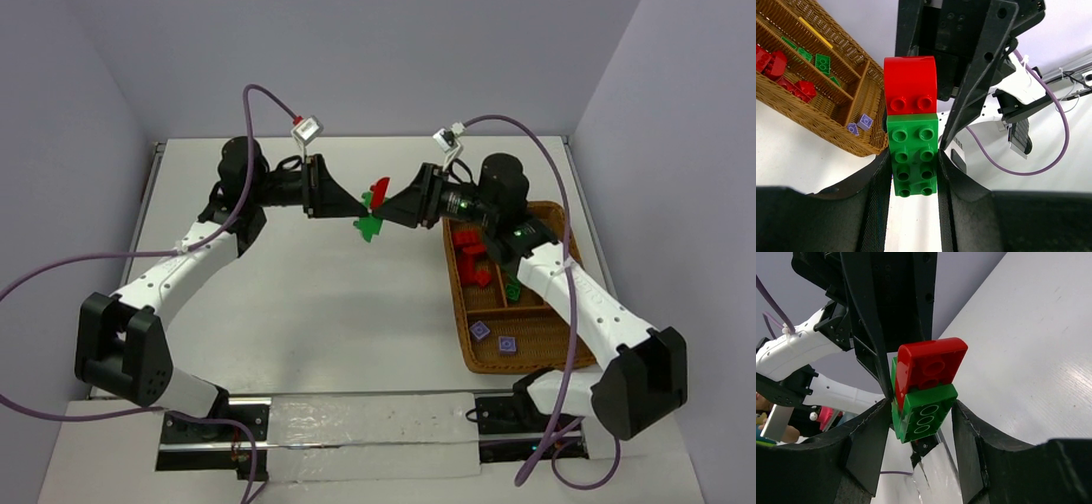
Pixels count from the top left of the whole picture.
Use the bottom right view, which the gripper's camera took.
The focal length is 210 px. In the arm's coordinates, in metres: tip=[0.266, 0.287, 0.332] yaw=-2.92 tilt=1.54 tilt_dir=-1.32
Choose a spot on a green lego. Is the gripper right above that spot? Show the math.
Green lego: at (926, 412)
Where the gripper would land: (920, 402)
Gap right in the image ≈ 0.011 m
Gap up in the image ≈ -0.014 m
Image right, in the arm's axes = (cos(yaw), sin(yaw)) = (cos(-2.92), sin(-2.92)) = (-0.976, -0.220)
Image up, in the arm's axes = (-sin(yaw), cos(yaw)) = (0.220, -0.976)
Move = gap right · image right + gap up · image up = 0.011 · (-0.976, -0.220) + (-0.014) · (0.220, -0.976) = (-0.014, 0.011) m
Goal = tip + move = (0.266, 0.287) + (-0.014, 0.011) = (0.252, 0.298) m
Distance to move = √((-0.014)² + 0.011²) = 0.018 m
Lined up (within 0.02 m)? 0.018 < 0.02, so yes
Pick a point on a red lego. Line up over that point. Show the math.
Red lego: at (932, 365)
Where the gripper would land: (920, 402)
Gap right in the image ≈ 0.039 m
Gap up in the image ≈ -0.005 m, ignoring height (the point only appears above the landing spot because of the viewpoint)
Image right, in the arm's axes = (cos(yaw), sin(yaw)) = (cos(-2.92), sin(-2.92)) = (-0.976, -0.220)
Image up, in the arm's axes = (-sin(yaw), cos(yaw)) = (0.220, -0.976)
Move = gap right · image right + gap up · image up = 0.039 · (-0.976, -0.220) + (-0.005) · (0.220, -0.976) = (-0.039, -0.004) m
Goal = tip + move = (0.266, 0.287) + (-0.039, -0.004) = (0.227, 0.283) m
Distance to move = √((-0.039)² + (-0.004)²) = 0.039 m
Lined up before the move (within 0.02 m)? 0.039 ≥ 0.02, so no
